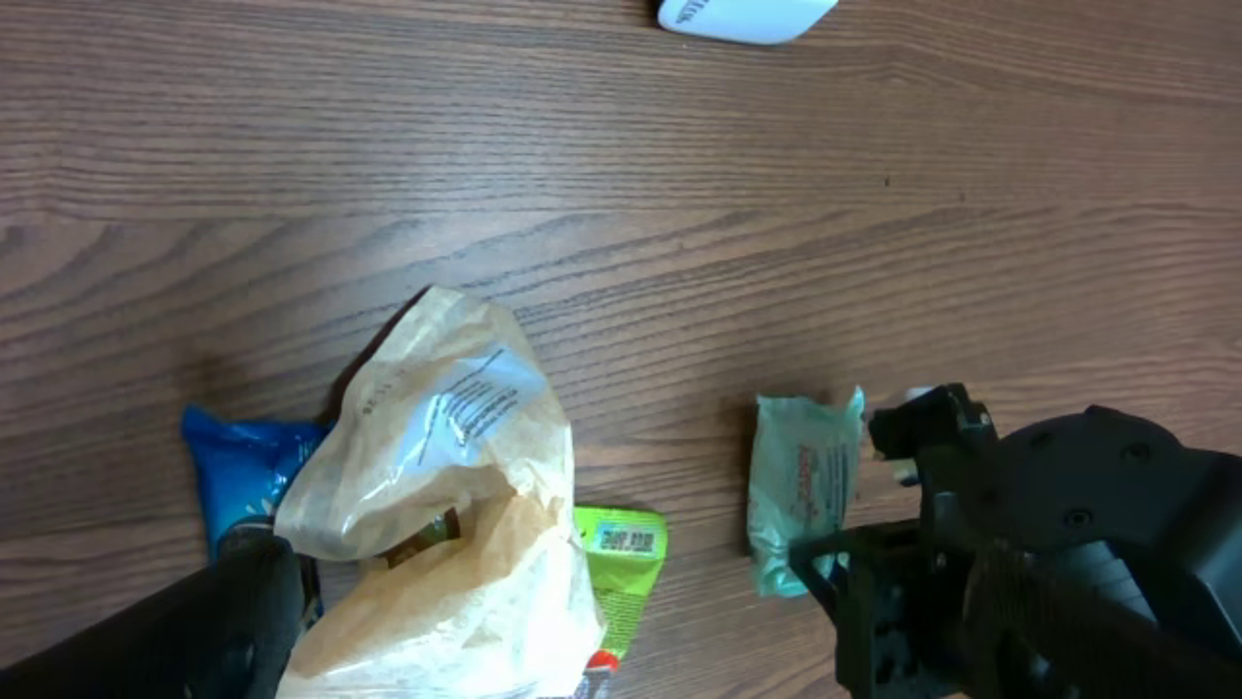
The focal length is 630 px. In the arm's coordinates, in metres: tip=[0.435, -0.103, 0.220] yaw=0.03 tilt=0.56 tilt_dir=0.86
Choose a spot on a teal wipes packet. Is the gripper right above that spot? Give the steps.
Teal wipes packet: at (808, 435)
Spot straight below the gripper: (460, 419)
Offset right in the image ≈ 0.197 m
Offset up in the image ≈ -0.026 m
Image right, in the arm's axes = (cos(yaw), sin(yaw)) = (cos(0.03), sin(0.03)) = (1.000, 0.030)
Image up, in the arm's axes = (-sin(yaw), cos(yaw)) = (-0.030, 1.000)
Move = offset right × image right + offset up × image up = 0.197 × (1.000, 0.030) + (-0.026) × (-0.030, 1.000) = (0.198, -0.020) m
Target = tip + move = (0.435, -0.103) + (0.198, -0.020) = (0.633, -0.123) m
Distance to move = √(0.198² + (-0.020)²) = 0.199 m
Lined up (within 0.02 m)? 0.199 ≥ 0.02, so no
